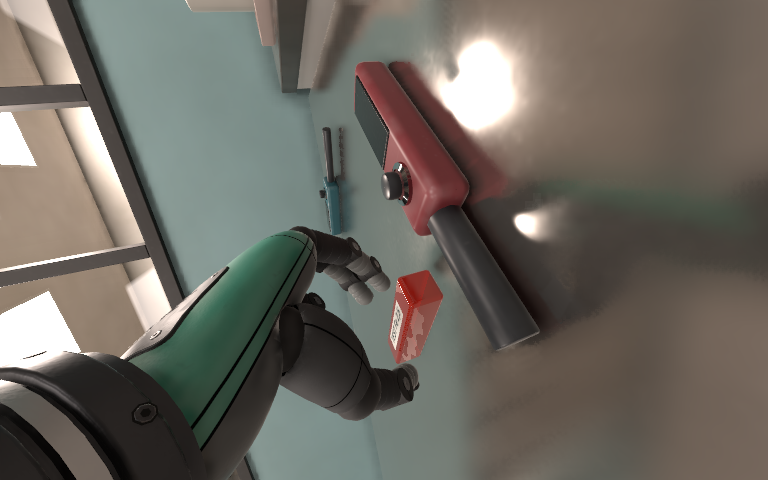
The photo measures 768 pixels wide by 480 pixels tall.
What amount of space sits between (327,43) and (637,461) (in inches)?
15.74

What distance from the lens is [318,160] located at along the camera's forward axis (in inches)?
25.07

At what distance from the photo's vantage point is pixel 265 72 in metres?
0.565

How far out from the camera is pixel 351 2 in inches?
8.40

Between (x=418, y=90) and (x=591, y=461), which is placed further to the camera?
(x=418, y=90)

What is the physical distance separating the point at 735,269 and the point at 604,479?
0.272 ft

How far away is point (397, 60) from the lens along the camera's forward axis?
162 millimetres

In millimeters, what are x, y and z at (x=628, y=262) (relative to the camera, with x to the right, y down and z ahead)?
(62, 6, 69)

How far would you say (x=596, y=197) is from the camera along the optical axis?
0.073 meters

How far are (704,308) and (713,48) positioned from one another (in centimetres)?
5.0

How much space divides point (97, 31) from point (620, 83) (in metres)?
0.760

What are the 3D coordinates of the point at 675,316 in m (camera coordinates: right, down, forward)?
(0.067, 0.018, 0.062)

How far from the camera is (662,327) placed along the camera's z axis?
0.214 ft

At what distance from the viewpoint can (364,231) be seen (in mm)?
347

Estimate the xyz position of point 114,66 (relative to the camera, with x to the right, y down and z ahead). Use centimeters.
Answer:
(-48.4, -31.2, 48.9)

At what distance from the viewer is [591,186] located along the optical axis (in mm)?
73

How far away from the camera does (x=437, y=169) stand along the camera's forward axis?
0.120m

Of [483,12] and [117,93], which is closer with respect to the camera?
[483,12]

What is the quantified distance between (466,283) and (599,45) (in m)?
0.078

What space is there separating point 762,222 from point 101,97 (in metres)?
0.759

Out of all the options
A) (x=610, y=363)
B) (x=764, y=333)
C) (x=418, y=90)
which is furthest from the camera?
(x=418, y=90)

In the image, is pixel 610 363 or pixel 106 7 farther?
pixel 106 7

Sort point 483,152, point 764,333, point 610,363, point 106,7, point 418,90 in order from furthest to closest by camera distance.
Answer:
point 106,7, point 418,90, point 483,152, point 610,363, point 764,333
